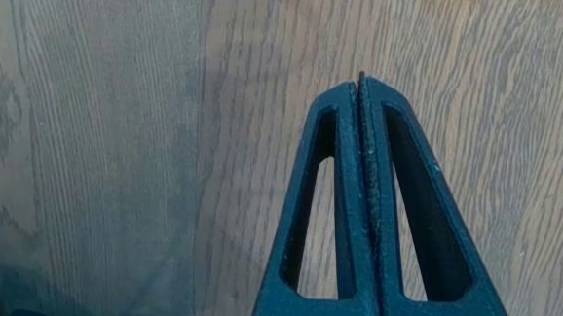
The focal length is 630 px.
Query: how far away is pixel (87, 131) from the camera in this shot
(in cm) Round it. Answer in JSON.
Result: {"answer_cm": 47}
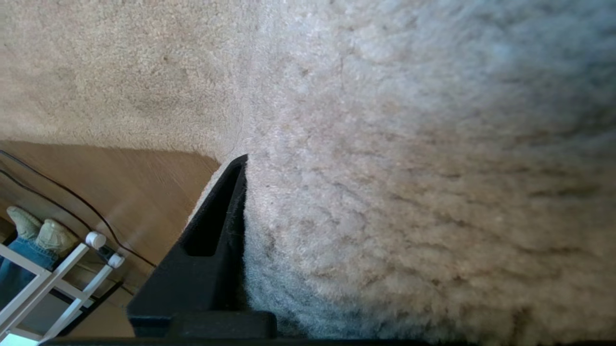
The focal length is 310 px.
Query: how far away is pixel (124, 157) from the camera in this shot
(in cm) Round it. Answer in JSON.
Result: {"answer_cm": 48}
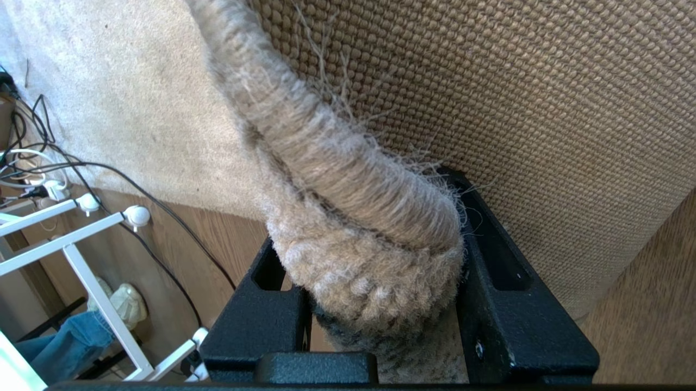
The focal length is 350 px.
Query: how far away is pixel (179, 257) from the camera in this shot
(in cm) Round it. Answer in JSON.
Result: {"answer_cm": 95}
